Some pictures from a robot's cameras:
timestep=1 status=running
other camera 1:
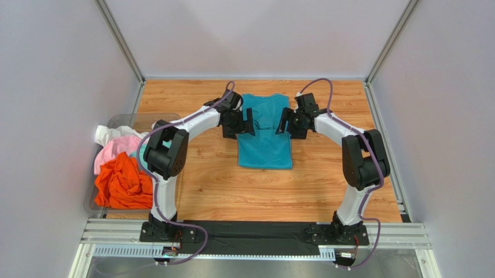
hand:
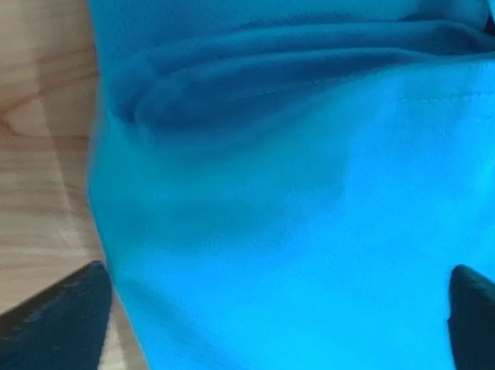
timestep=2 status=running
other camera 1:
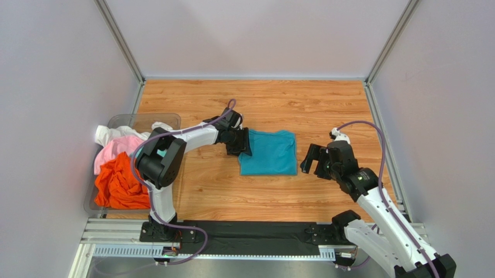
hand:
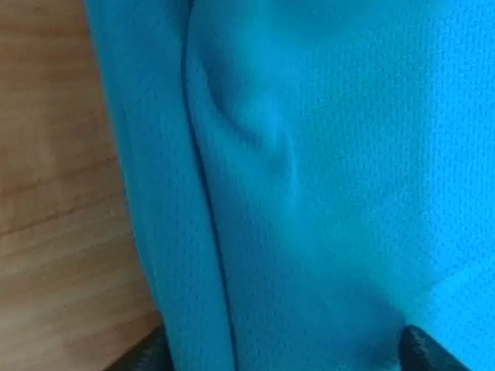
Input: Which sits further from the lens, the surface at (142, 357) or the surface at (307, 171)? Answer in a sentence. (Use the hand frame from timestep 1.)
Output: Comparing the surface at (142, 357) and the surface at (307, 171), the more distant object is the surface at (142, 357).
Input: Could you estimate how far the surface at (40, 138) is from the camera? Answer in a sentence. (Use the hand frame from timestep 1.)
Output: Looking through the camera, the surface at (40, 138) is about 15.3 cm away.
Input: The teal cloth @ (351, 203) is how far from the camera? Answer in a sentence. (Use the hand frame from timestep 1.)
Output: Seen from the camera, the teal cloth @ (351, 203) lies at a depth of 17.8 cm.
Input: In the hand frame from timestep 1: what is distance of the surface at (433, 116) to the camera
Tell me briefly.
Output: The surface at (433, 116) sits 17.4 cm from the camera.
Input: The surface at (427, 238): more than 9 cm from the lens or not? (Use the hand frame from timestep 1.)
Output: Yes.
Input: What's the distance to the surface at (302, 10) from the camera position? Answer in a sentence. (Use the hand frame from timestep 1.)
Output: The range from the camera to the surface at (302, 10) is 15.3 cm.
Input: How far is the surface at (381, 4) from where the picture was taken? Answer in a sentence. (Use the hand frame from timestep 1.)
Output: The distance from the camera to the surface at (381, 4) is 16.1 cm.
